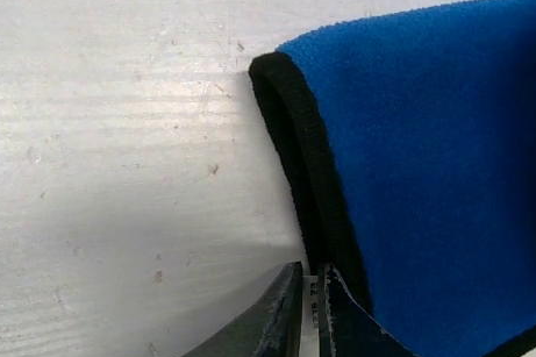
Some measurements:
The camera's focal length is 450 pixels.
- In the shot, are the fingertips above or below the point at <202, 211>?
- below
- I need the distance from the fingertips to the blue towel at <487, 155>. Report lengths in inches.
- 3 inches
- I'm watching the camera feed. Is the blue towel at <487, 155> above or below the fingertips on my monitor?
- above
